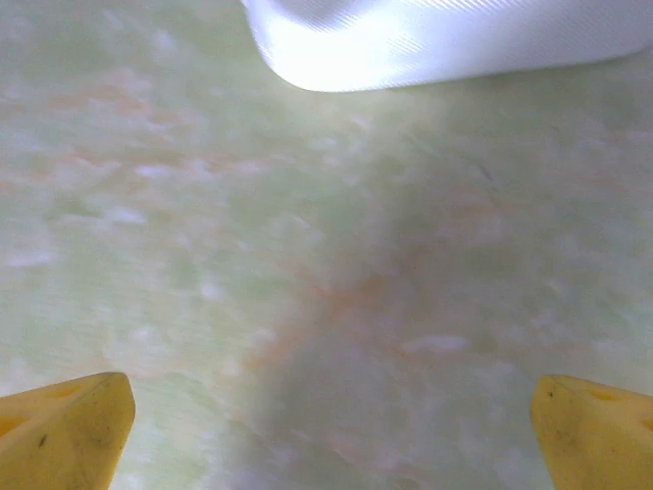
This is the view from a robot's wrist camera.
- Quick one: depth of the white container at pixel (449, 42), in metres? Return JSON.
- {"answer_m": 0.175}
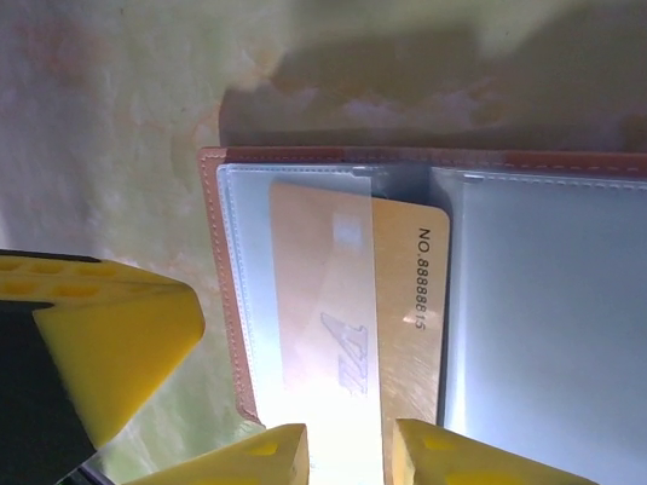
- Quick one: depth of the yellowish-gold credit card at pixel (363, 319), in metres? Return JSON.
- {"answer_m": 0.121}
